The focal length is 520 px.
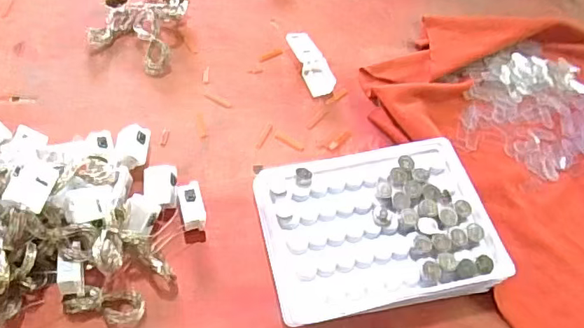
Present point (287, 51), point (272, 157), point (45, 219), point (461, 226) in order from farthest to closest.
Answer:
point (287, 51)
point (272, 157)
point (461, 226)
point (45, 219)

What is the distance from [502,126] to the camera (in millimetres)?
407

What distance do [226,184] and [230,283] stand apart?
0.066m

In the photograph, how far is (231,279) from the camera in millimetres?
317

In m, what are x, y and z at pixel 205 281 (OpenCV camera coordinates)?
(-0.053, 0.071, 0.314)

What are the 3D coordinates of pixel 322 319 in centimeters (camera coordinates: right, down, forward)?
(1.6, 8.7, 29.9)

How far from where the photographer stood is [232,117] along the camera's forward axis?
14.77 inches

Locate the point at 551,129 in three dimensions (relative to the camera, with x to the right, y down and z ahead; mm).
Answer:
(191, -27, 411)

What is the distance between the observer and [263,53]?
40.9cm

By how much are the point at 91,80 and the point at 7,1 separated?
0.376ft

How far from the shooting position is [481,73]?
0.422m

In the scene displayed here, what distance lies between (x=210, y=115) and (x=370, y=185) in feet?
0.408

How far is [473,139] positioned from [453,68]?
0.060m

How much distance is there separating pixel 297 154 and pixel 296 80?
0.066 metres

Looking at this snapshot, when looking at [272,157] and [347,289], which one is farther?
[272,157]

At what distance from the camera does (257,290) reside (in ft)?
1.033

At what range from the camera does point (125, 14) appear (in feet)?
1.302

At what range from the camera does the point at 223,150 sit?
1.181 ft

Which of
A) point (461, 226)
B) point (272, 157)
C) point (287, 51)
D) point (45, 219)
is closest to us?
point (45, 219)

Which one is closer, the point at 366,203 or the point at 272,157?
the point at 366,203

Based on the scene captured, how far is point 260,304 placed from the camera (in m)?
0.311

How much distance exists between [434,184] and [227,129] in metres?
0.143

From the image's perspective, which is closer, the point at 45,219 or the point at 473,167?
the point at 45,219
